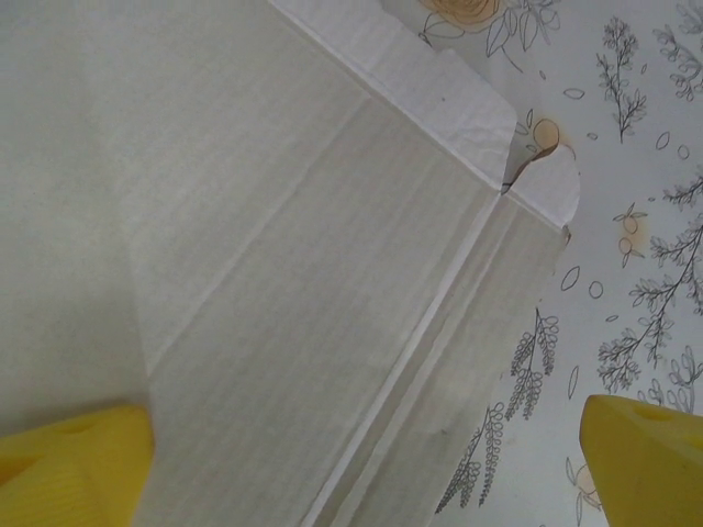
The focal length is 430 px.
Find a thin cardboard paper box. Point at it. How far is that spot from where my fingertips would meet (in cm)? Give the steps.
Where the fingertips would meet: at (363, 420), depth ≈ 9.4 cm
Thin cardboard paper box: at (315, 260), depth ≈ 11.8 cm
Ahead = object depth − fingertip depth = 11.8 − 9.4 = 2.4 cm
Right of the fingertips ≈ -1.3 cm
Down from the fingertips ≈ -3.5 cm
Straight-line distance = √(ahead² + right² + down²) = √(2.4² + (-1.3)² + (-3.5)²) = 4.4 cm
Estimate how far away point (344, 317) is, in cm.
11.8
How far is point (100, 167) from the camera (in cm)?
10.6
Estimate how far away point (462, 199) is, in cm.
13.7
